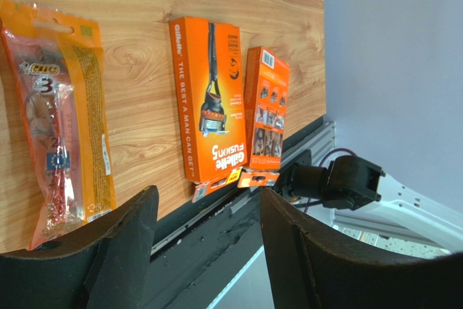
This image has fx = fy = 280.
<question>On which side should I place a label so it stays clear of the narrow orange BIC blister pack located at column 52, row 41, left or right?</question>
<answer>right</answer>
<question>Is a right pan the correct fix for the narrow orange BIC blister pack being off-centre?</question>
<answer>no</answer>
